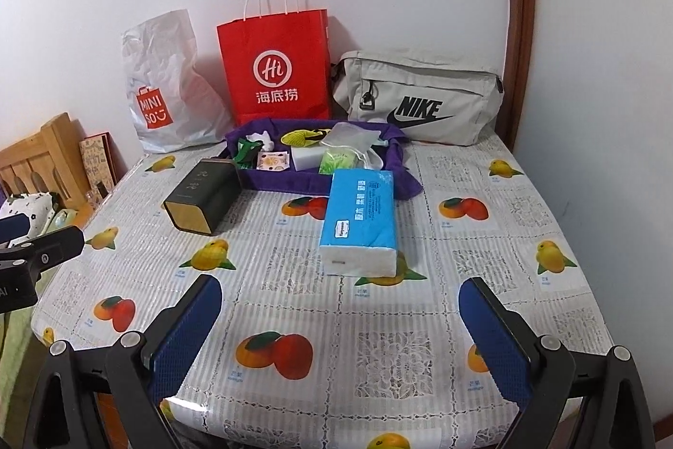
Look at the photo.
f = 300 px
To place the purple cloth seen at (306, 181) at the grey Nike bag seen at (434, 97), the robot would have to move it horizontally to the right in the image.
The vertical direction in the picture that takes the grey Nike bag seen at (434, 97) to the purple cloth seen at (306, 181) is down.
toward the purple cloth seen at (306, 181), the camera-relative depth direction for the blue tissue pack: farther
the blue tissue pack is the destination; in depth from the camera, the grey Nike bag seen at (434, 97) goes closer
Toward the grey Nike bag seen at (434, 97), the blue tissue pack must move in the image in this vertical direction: up.
